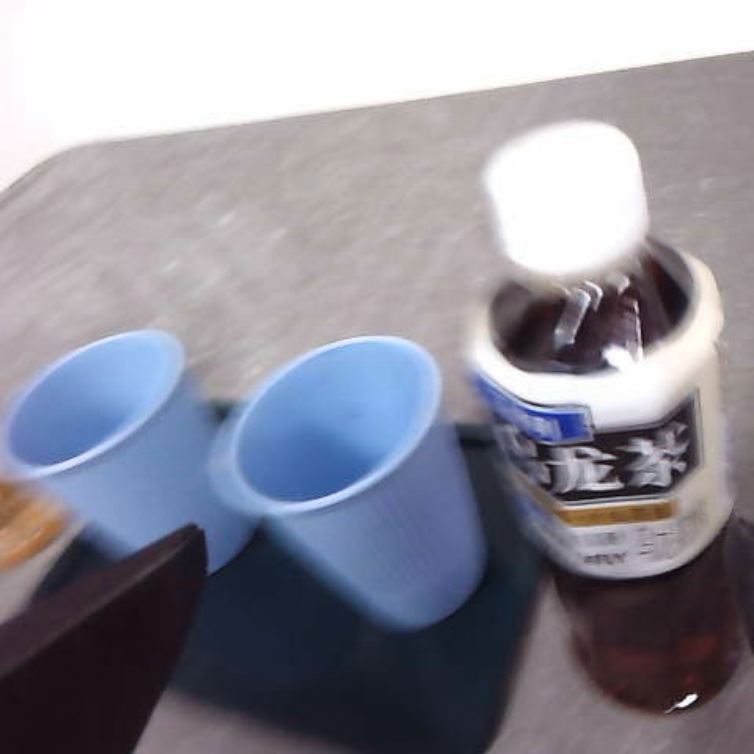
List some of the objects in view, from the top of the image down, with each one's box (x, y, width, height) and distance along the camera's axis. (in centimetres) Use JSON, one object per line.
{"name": "oolong tea bottle", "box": [471, 121, 270, 592], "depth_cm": 14.8}
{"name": "blue plastic cup", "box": [0, 330, 254, 243], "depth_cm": 34.9}
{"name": "blue plastic cup", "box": [212, 336, 273, 294], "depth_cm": 31.3}
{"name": "black tray", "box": [33, 426, 509, 326], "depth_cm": 31.6}
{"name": "brown object", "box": [553, 528, 190, 185], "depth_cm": 21.9}

